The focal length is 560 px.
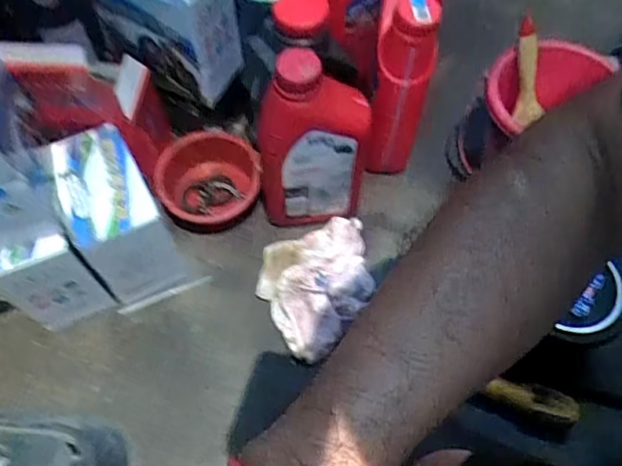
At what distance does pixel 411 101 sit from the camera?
2.051 feet

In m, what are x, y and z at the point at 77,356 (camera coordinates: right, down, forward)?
(-0.247, 0.131, 0.588)

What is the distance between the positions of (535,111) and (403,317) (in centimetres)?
53.2

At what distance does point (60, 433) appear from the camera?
511 millimetres

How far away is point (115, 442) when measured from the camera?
0.527 metres

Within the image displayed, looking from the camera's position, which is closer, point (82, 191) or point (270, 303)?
point (82, 191)

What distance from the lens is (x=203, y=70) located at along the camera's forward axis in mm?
569

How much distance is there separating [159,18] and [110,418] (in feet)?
1.299

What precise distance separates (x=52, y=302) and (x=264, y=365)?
0.219 m

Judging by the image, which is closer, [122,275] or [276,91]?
[276,91]

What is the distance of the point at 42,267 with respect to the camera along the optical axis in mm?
493

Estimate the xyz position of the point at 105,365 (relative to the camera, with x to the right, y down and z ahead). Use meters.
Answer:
(-0.214, 0.139, 0.580)

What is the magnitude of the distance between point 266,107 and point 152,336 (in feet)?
0.903

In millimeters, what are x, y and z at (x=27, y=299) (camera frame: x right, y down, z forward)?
(-265, 62, 523)

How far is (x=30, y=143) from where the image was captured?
1.568 feet

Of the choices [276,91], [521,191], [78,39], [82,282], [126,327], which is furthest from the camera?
[78,39]

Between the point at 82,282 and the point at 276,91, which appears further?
the point at 82,282

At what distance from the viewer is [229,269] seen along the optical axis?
25.02 inches

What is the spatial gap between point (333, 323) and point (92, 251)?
0.243 metres

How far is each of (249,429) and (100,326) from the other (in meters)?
0.202

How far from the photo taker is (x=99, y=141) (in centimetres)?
54.0

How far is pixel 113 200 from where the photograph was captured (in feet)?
1.669

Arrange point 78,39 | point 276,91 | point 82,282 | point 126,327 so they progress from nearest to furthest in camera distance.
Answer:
point 276,91 → point 82,282 → point 126,327 → point 78,39
